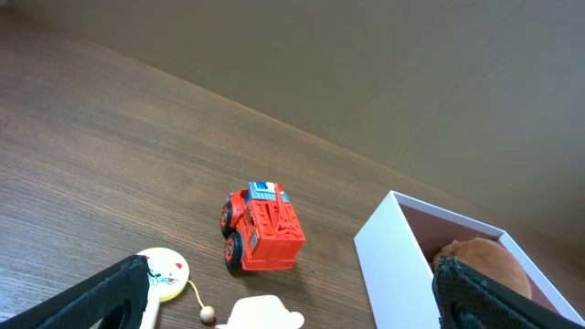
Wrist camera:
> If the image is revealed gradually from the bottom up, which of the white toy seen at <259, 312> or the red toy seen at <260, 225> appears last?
the red toy
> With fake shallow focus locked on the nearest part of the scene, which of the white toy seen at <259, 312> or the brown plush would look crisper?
the white toy
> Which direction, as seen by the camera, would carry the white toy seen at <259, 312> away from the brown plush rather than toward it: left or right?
left
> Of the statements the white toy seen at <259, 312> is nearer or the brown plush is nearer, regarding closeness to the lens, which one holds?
the white toy is nearer
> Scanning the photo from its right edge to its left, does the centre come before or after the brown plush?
after
